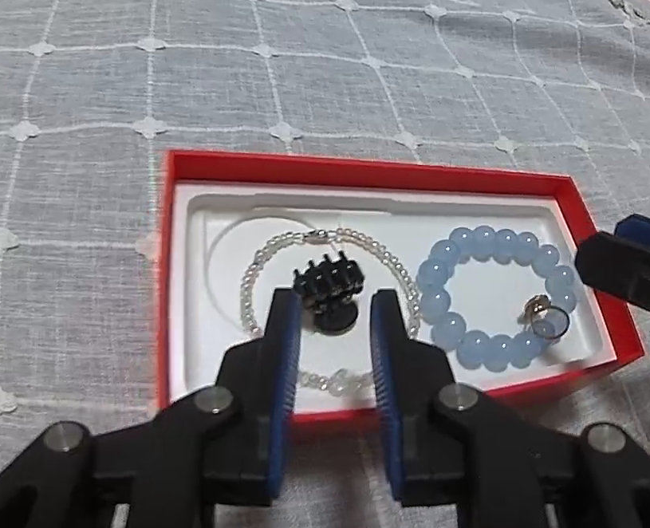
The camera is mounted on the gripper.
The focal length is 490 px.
Prompt: how far past point (217, 131) is point (599, 75), depth-wise
Response: 13.8 cm.

Prompt: Let me know how far beyond point (403, 195) point (195, 121) sits along the viewing direction.
Response: 4.8 cm.

Prompt: What's the camera depth reading for point (112, 84)?
Response: 24.1 cm.

Prompt: What distance is point (437, 124) from the camera at?
Response: 29.0 cm.

Prompt: Camera distance of point (57, 153)?
Response: 21.3 cm.

Prompt: I'm wondering how far point (403, 195) is from point (112, 84).
Response: 17.2 cm.

Prompt: Length of the straight line joining point (217, 131) and point (57, 153)?
Response: 8.4 cm.

